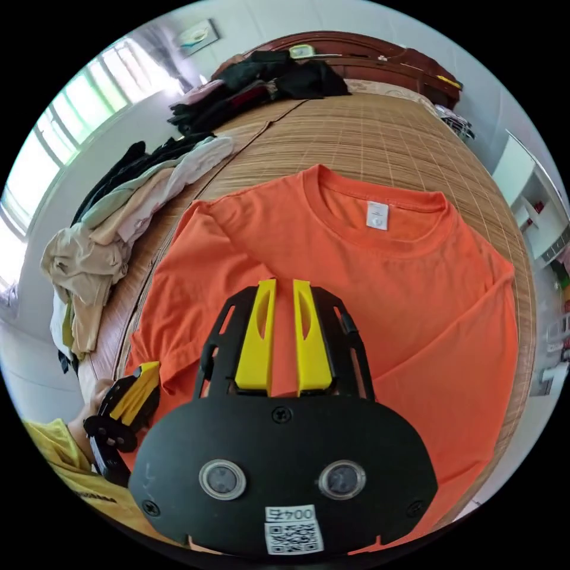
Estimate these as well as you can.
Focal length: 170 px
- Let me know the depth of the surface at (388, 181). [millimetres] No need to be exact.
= 220
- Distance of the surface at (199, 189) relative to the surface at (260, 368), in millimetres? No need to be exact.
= 427
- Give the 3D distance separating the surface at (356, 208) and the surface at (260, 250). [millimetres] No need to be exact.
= 151
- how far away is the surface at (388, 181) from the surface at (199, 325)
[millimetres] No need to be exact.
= 378
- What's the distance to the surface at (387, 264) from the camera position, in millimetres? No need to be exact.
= 174
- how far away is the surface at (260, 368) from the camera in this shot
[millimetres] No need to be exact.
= 65
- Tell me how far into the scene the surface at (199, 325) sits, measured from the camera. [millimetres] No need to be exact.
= 202
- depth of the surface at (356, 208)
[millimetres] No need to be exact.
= 211
